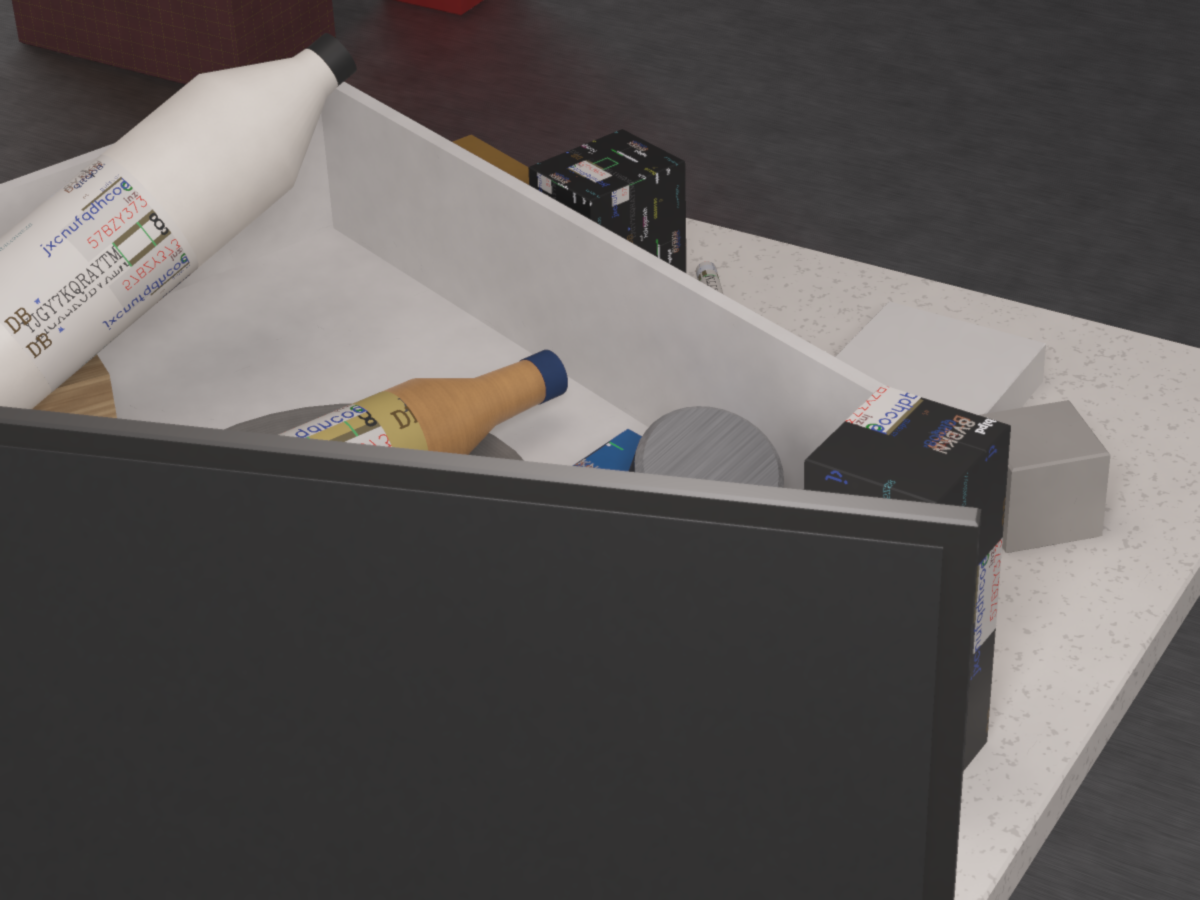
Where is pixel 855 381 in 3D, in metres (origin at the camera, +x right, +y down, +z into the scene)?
(0.140, -0.037, 1.338)

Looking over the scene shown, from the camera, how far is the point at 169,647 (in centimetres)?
74.1

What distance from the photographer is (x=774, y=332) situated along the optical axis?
1.383m

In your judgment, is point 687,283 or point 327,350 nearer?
point 687,283

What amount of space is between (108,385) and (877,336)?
0.479m

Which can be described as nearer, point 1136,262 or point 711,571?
point 711,571

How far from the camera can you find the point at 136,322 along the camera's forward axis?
164.3 cm

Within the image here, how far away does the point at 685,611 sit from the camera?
27.08 inches

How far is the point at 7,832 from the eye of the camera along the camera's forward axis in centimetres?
80.4

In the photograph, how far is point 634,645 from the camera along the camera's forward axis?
0.699m

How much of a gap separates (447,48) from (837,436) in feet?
8.371

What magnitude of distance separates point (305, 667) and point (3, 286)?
73.2 cm

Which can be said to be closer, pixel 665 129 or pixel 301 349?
pixel 301 349

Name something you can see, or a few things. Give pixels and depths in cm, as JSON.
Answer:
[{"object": "bottle", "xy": [153, 212], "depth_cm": 142.4}]

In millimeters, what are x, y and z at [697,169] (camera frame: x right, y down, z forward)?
(130, -375, 3273)

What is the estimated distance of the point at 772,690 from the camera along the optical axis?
27.43 inches

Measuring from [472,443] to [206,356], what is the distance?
0.806ft

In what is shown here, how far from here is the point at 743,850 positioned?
73.4 cm
